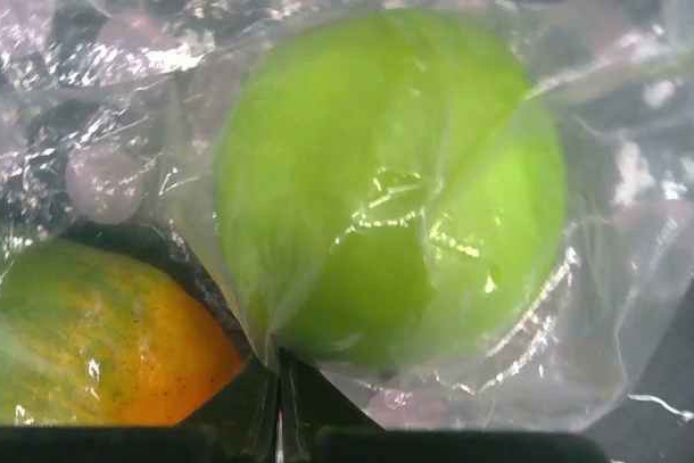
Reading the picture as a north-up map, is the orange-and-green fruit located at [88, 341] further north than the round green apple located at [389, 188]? no
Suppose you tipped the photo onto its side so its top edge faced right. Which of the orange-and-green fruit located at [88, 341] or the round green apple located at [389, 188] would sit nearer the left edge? the orange-and-green fruit
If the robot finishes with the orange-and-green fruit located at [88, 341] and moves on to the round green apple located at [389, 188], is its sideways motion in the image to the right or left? right
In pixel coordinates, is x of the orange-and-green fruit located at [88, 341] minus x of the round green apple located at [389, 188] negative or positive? negative
